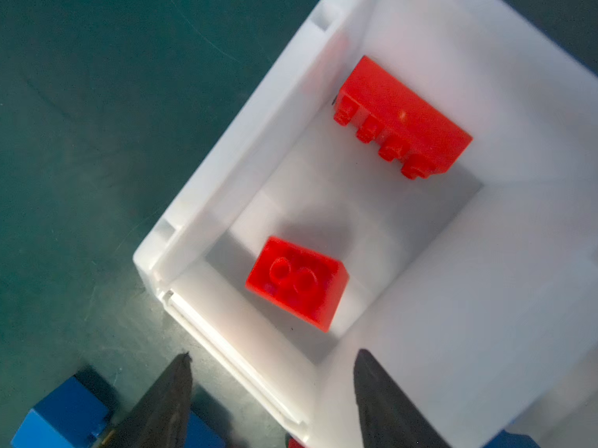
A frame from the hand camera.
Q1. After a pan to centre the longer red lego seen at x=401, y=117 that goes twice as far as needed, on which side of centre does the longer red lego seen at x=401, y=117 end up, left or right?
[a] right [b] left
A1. b

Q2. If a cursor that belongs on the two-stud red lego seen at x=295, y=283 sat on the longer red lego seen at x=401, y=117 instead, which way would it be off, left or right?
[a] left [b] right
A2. b

